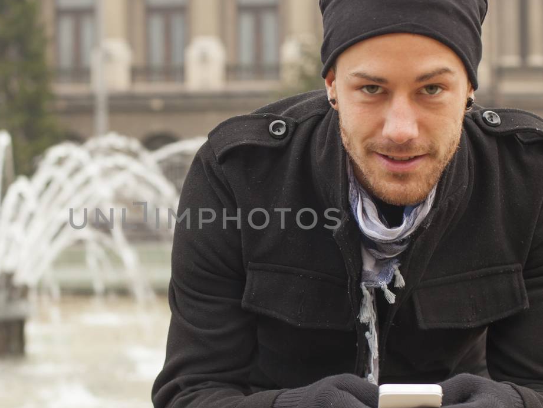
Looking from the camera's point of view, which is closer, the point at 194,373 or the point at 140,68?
the point at 194,373

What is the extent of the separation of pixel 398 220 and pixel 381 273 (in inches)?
5.1

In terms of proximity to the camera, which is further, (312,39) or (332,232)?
(312,39)

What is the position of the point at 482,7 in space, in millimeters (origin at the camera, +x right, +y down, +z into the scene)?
(456, -424, 1963)

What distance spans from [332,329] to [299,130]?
483 millimetres

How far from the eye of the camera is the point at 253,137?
2.09m

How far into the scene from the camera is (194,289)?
1.99m

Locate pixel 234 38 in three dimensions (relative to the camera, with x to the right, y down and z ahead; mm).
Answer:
(-1114, -5002, 26845)

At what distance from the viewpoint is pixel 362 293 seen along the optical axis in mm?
1992

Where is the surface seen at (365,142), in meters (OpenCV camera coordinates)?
(0.19, -0.13, 1.87)

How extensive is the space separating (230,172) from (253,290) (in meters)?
0.28

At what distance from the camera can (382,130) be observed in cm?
184

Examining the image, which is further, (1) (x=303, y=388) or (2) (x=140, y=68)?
(2) (x=140, y=68)

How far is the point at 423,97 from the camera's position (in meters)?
1.83

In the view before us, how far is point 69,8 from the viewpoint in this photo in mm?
26714

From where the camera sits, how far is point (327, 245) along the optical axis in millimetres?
2044

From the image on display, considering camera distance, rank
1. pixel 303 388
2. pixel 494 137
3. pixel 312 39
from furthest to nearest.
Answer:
pixel 312 39
pixel 494 137
pixel 303 388

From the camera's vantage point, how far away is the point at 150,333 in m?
8.45

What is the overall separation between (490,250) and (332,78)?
1.75ft

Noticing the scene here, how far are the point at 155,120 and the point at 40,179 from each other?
864 cm

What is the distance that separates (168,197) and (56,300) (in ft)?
20.5

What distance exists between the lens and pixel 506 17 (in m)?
26.4

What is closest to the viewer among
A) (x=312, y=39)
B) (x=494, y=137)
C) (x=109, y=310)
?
(x=494, y=137)
